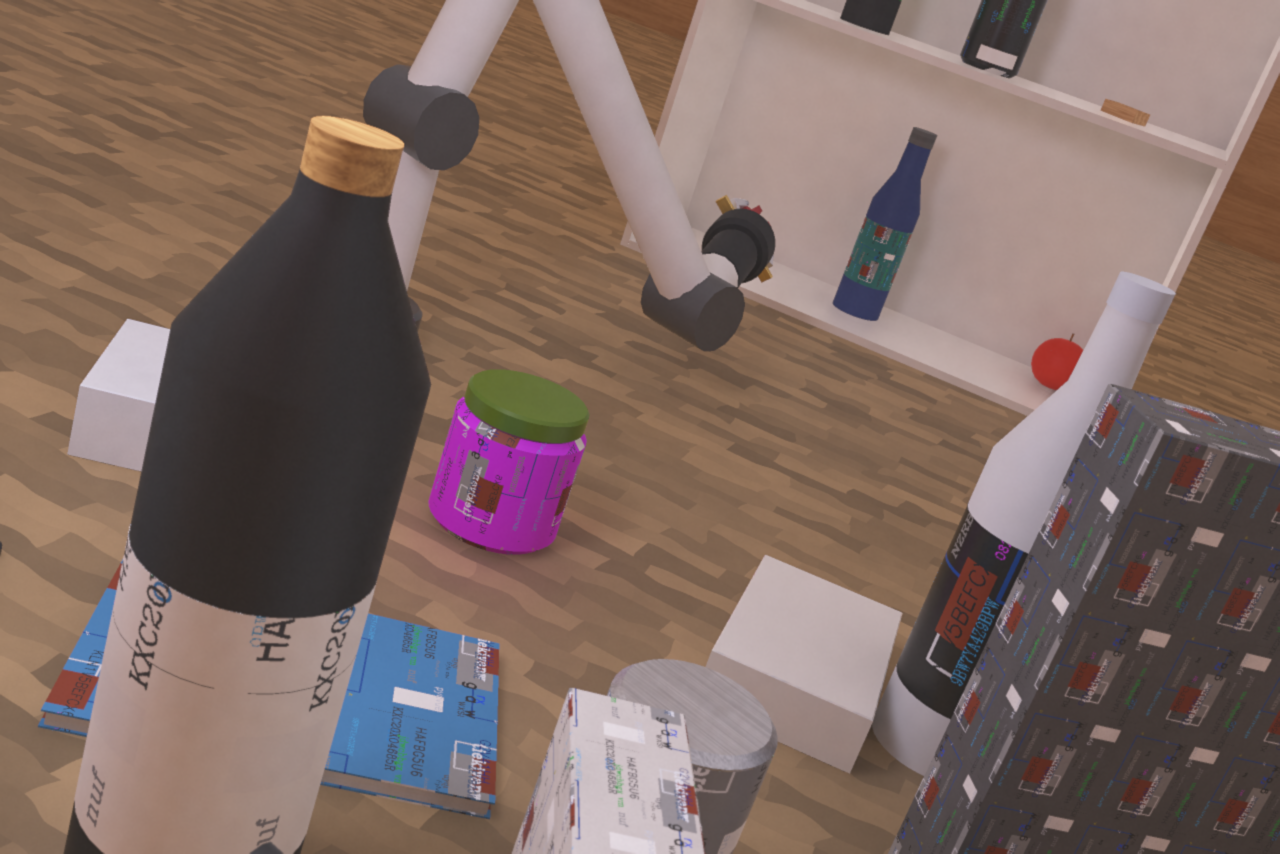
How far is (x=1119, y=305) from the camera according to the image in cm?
73.3

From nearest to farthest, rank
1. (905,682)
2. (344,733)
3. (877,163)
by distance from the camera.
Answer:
(344,733) → (905,682) → (877,163)

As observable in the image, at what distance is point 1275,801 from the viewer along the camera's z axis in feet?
2.100

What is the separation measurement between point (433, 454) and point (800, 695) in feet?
1.135

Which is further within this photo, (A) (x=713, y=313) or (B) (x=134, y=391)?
(A) (x=713, y=313)

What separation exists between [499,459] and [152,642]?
0.400 metres

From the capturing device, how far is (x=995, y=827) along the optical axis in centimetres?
62.9

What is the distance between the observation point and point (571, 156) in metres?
2.101

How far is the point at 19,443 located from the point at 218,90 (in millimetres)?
1064

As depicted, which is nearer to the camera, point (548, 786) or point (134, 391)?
point (548, 786)

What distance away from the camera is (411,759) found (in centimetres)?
66.1

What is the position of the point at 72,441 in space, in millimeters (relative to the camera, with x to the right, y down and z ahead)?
(-337, 9, 834)

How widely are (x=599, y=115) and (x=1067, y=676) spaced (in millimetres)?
678

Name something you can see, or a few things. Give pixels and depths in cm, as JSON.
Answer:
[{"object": "bottle", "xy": [259, 523], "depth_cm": 45.2}]

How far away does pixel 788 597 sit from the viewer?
87.8 cm

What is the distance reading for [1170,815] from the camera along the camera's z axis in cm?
63.7

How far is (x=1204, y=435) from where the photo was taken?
574mm

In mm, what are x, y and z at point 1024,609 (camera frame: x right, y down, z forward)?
(172, 82, 628)
